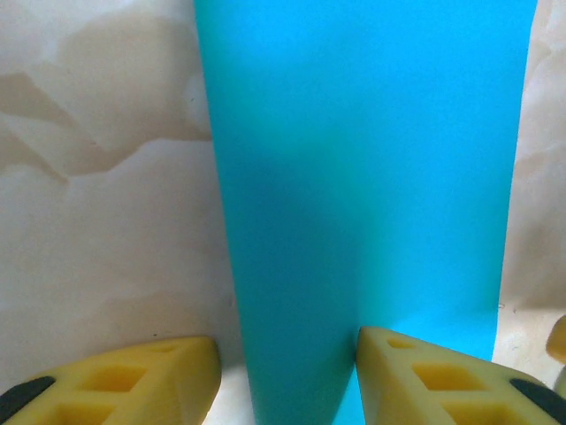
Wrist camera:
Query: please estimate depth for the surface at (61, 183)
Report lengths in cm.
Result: 6.3 centimetres
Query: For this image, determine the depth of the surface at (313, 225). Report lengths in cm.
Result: 7.9 centimetres
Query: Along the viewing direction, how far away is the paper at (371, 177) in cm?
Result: 8.0 centimetres
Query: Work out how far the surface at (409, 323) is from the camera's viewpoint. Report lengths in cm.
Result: 10.0 centimetres
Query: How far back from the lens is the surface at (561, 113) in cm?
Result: 9.5 centimetres
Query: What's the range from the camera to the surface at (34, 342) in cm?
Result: 6.9 centimetres
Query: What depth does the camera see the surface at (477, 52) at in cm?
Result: 8.0 centimetres
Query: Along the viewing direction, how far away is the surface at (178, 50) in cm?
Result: 6.2 centimetres
